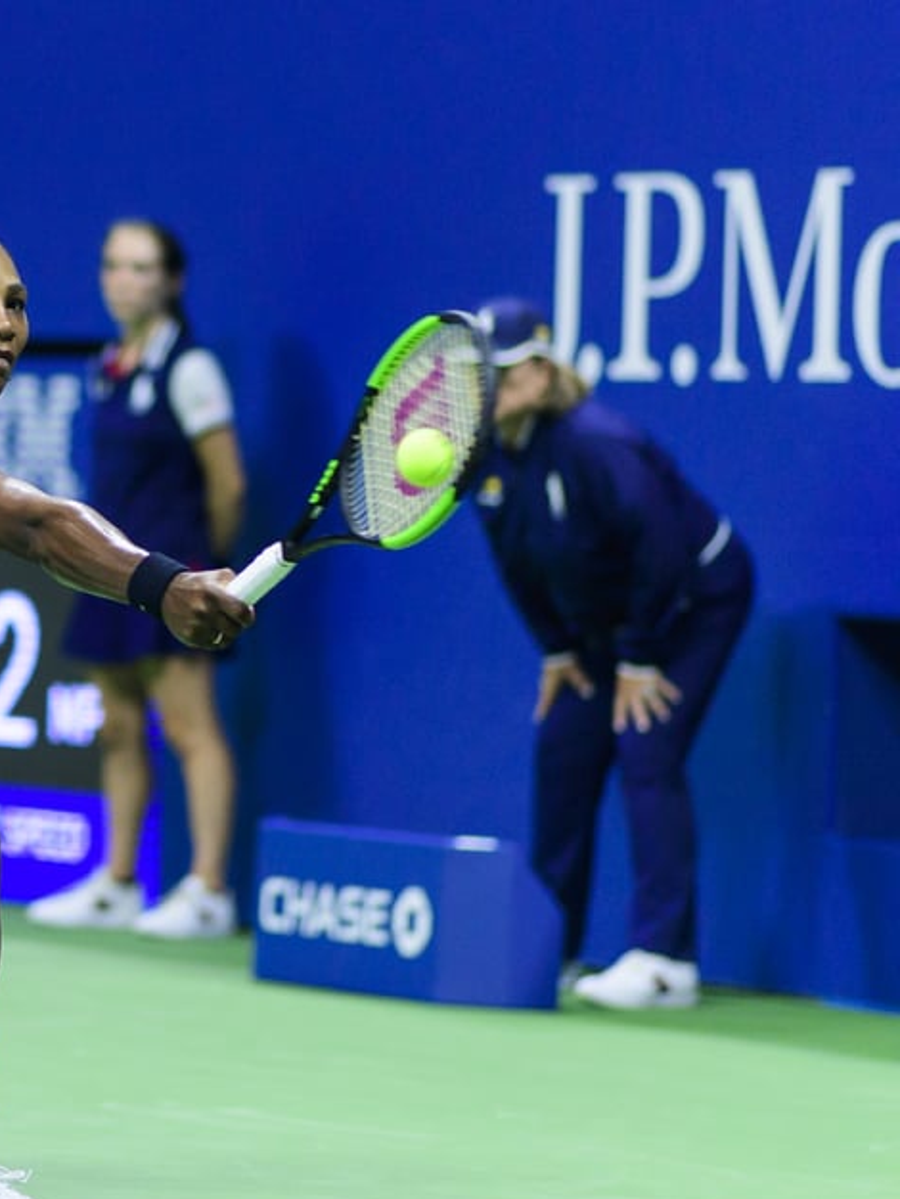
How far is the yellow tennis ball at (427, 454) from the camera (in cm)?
1118.0
